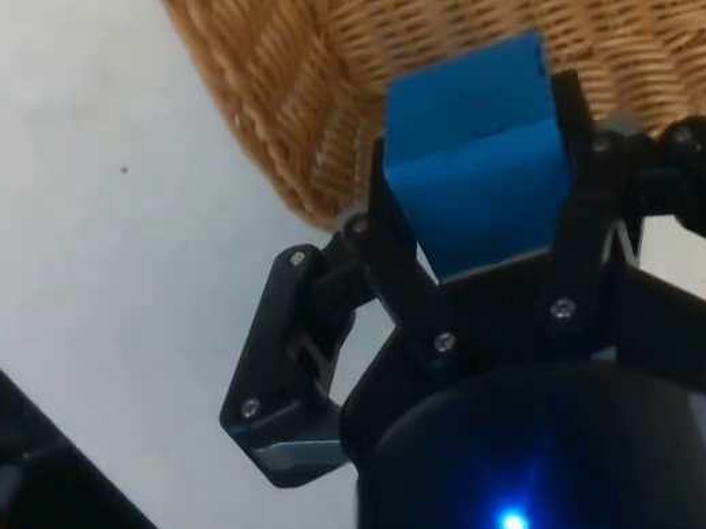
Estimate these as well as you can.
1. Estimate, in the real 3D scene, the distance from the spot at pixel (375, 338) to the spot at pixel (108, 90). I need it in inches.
7.6 inches.
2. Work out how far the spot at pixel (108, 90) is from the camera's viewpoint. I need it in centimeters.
38.5 centimeters.
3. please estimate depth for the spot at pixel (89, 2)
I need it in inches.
14.1 inches.
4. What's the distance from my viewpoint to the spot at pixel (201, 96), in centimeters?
38.0 centimeters.
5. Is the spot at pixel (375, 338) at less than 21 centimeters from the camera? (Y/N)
N.
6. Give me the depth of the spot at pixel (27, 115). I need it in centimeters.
40.1 centimeters.
